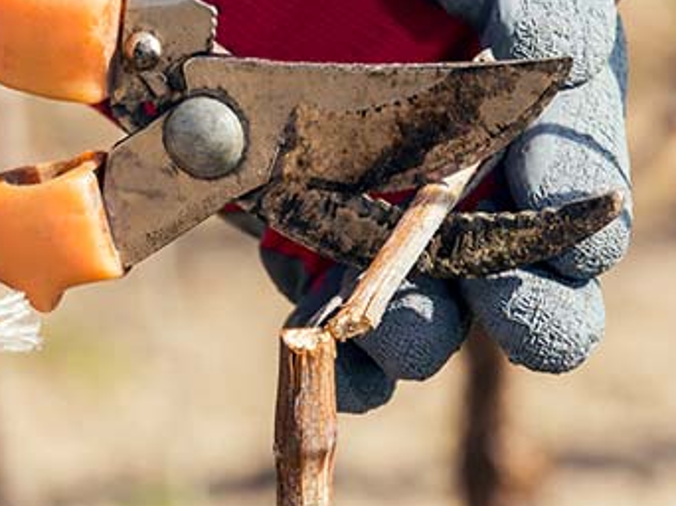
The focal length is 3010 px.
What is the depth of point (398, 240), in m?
0.513
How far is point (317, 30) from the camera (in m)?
0.573
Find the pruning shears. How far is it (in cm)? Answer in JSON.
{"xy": [169, 127], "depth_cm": 51.9}
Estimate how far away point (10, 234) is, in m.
0.529
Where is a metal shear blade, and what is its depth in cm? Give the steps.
Pixel: (329, 151)
Edges: (103, 174), (550, 99)
Apparent size = √((550 − 103)² + (174 − 99)²) = 453 px
Actual size ≈ 7.8 cm
Depth = focal length × actual size / apparent size = 3010 × 7.8 / 453 = 51.8 cm
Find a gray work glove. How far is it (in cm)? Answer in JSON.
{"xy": [552, 155], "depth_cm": 53.8}
